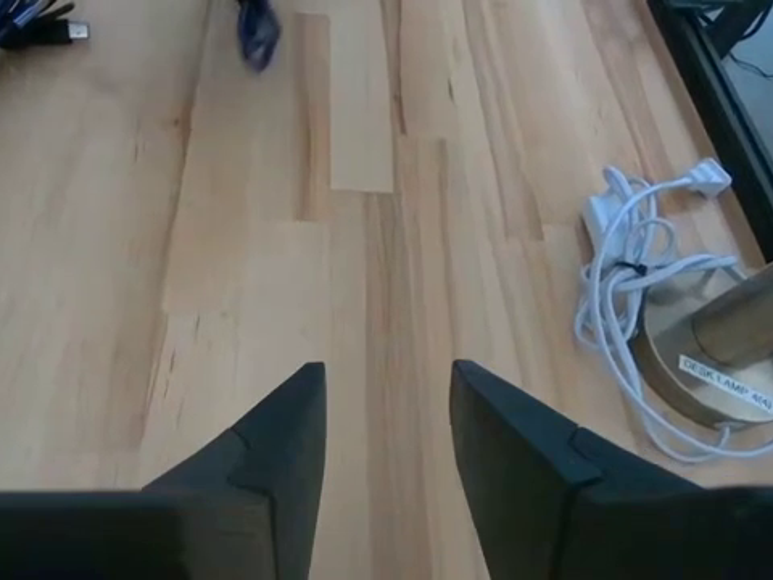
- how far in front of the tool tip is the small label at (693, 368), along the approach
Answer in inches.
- 6.1 in
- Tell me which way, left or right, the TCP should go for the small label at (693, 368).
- right
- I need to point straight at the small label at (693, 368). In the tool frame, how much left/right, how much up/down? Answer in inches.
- right: 7.1 in; down: 3.2 in
